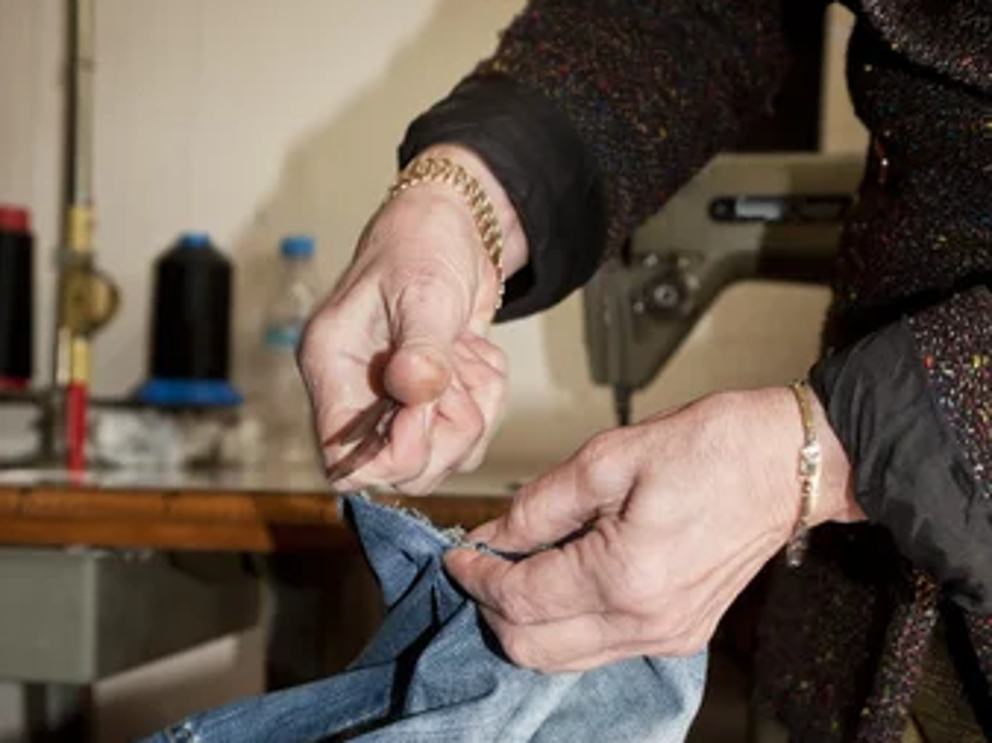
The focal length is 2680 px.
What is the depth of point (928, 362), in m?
1.033
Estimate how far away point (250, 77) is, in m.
2.311
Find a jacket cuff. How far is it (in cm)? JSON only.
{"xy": [526, 180], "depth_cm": 118.9}
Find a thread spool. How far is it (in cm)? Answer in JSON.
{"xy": [1, 298], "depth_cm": 225.8}
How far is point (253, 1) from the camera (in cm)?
230.6
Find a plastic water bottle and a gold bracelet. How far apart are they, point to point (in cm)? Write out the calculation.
Plastic water bottle: pixel (283, 359), depth ≈ 224.0 cm
Gold bracelet: pixel (805, 477), depth ≈ 104.3 cm
Offset in the image plane ≈ 27.8 cm
Depth offset = 224.0 - 104.3 = 119.7 cm
Straight-line distance = √(offset in the image plane² + depth offset²) = √(27.8² + 119.7²) = 122.9 cm
